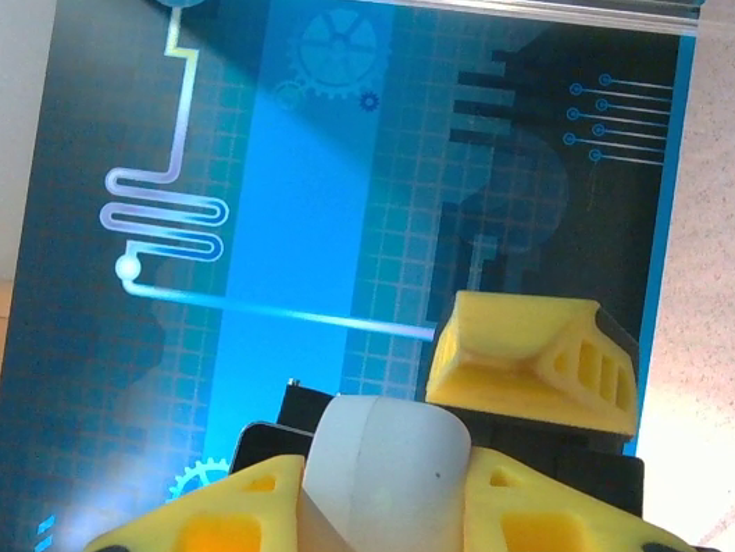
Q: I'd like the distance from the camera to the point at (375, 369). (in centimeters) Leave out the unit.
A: 80
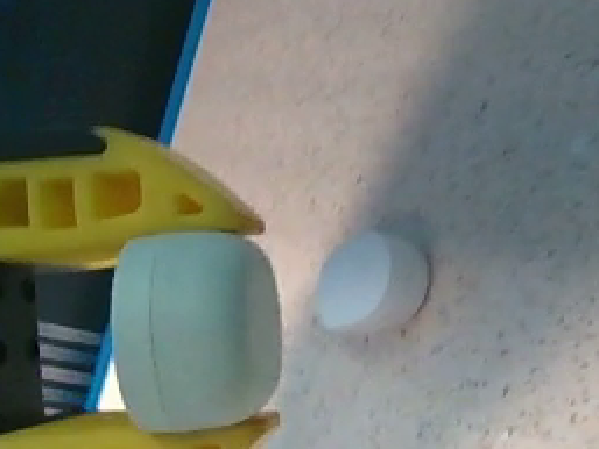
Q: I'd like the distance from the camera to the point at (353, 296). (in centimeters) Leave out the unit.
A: 40
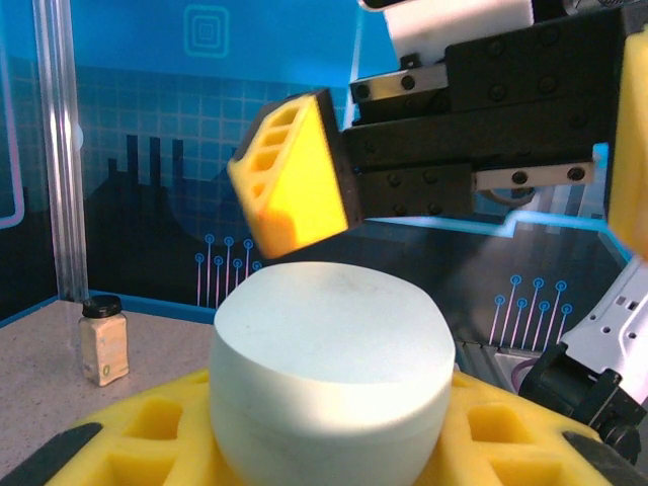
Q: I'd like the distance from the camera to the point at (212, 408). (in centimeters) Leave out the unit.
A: 6
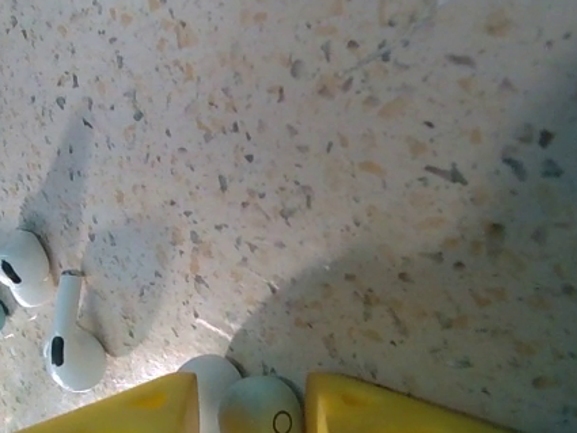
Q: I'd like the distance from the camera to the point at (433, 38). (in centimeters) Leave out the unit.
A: 7
